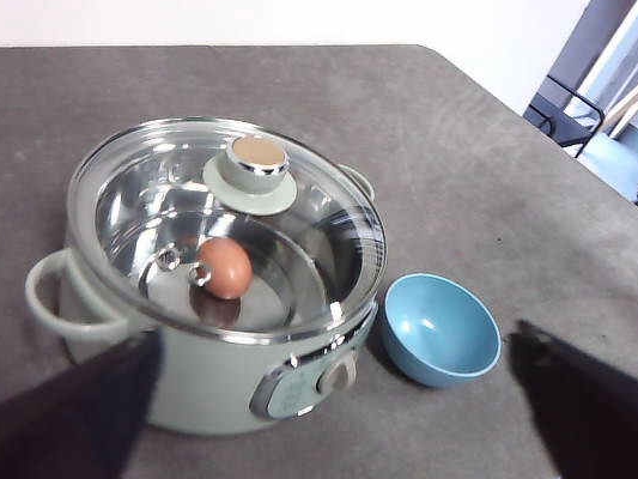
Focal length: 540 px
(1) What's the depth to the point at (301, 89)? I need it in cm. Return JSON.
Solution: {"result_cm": 87.9}
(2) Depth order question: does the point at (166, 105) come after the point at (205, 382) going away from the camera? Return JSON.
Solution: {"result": true}
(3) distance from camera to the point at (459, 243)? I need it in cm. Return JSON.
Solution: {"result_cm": 70.2}
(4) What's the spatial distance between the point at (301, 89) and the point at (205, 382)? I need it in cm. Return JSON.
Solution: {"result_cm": 62.2}
